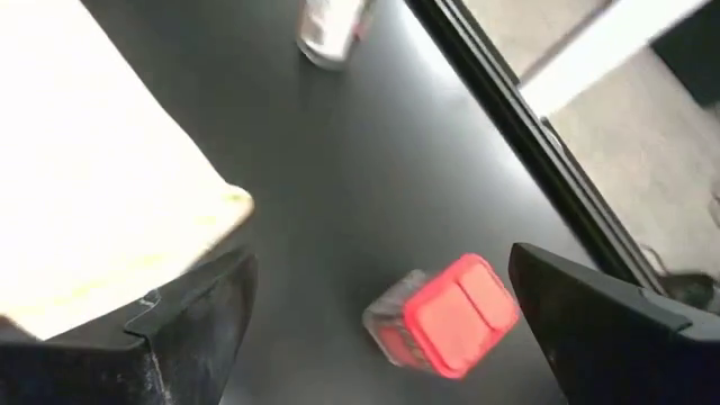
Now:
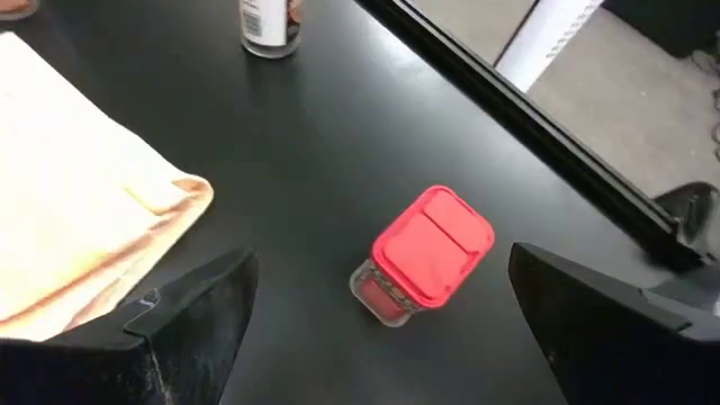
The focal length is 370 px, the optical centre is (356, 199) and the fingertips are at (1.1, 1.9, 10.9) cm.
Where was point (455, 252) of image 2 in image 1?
[480, 327]
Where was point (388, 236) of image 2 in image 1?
[420, 301]
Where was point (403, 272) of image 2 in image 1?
[430, 340]
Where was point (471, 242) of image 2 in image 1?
[497, 319]
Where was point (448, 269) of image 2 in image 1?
[472, 343]
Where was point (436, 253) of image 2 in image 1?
[463, 326]
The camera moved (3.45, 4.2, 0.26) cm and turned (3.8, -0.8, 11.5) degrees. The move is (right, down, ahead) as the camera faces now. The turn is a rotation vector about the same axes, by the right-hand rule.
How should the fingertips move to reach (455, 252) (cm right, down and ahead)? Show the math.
In image 1: (480, 327)
Lens distortion: small
Corrected for the turn = (480, 327) rotated by (-3.8, 0.8, -11.5) degrees = (515, 327)
Shift in y = 327 - 252 = 75 px
Pixels from centre = 327 - 199 = 128 px
Depth = (focal length * move down - pixels from centre * move ahead) / shift = (370 * 4.2 - 128 * 0.26) / 75 = (1554 - 33.28) / 75 = 1520.72 / 75 = 20.3 cm
Right of the camera = (x - centre x) * depth / focal length = (455 - 356) * 20.3 / 370 = 5.4 cm
Down from the camera = (y - centre y) * depth / focal length = (252 - 199) * 20.3 / 370 = 2.9 cm
Offset = (right, down, depth) - fingertips = (5.4, 2.9, 20.3) - (1.1, 1.9, 10.9) = (4.3, 1.0, 9.4) cm
Between the fingers? no
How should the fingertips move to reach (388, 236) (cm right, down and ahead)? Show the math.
In image 1: (420, 301)
Lens distortion: small
Corrected for the turn = (420, 301) rotated by (-3.8, 0.8, -11.5) degrees = (449, 312)
Shift in y = 312 - 236 = 76 px
Pixels from centre = 312 - 199 = 113 px
Depth = (focal length * move down - pixels from centre * move ahead) / shift = (370 * 4.2 - 113 * 0.26) / 76 = (1554 - 29.38) / 76 = 1524.62 / 76 = 20.1 cm
Right of the camera = (x - centre x) * depth / focal length = (388 - 356) * 20.1 / 370 = 1.7 cm
Down from the camera = (y - centre y) * depth / focal length = (236 - 199) * 20.1 / 370 = 2.0 cm
Offset = (right, down, depth) - fingertips = (1.7, 2.0, 20.1) - (1.1, 1.9, 10.9) = (0.6, 0.1, 9.2) cm
Between the fingers? no
